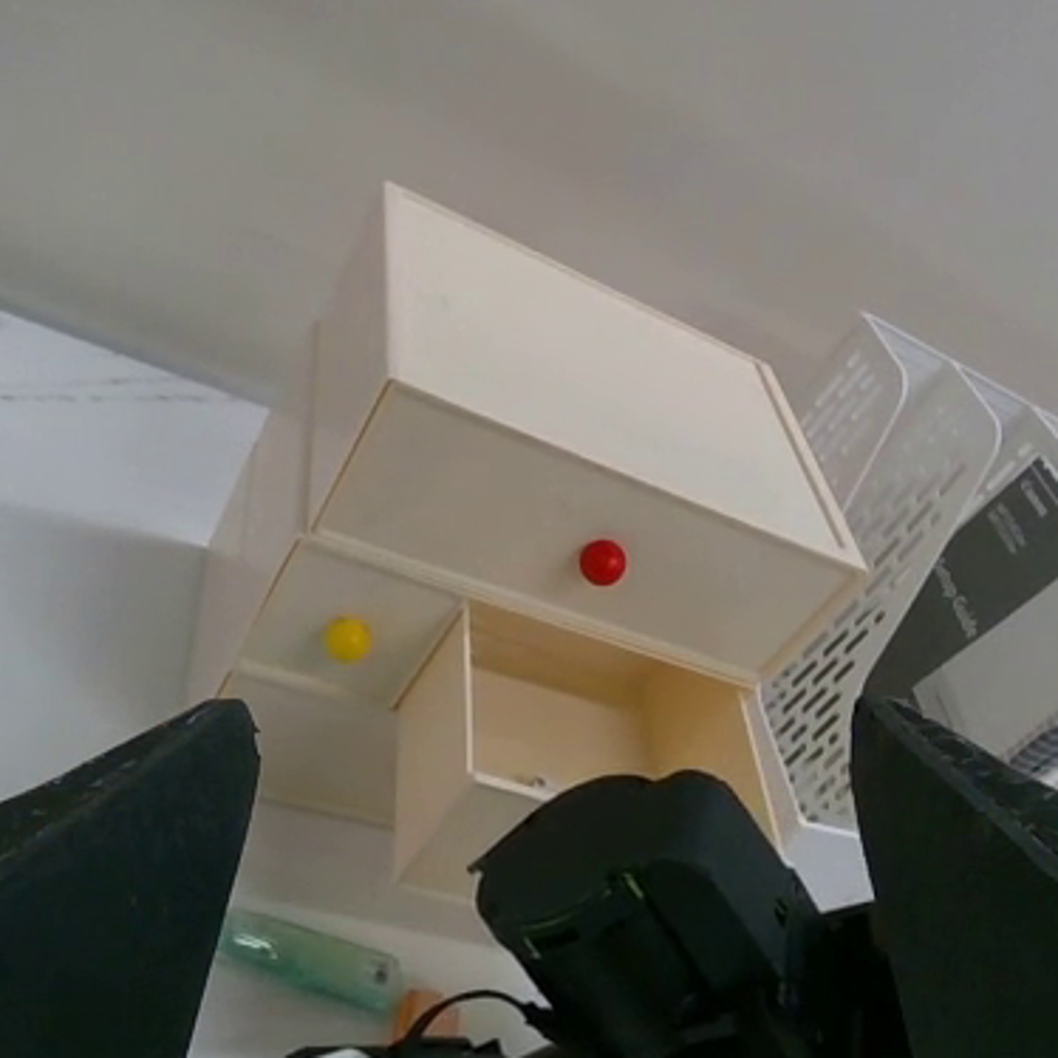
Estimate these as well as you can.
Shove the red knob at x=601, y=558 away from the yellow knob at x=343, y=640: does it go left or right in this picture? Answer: right
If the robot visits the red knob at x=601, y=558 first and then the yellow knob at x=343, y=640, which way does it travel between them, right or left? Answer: left
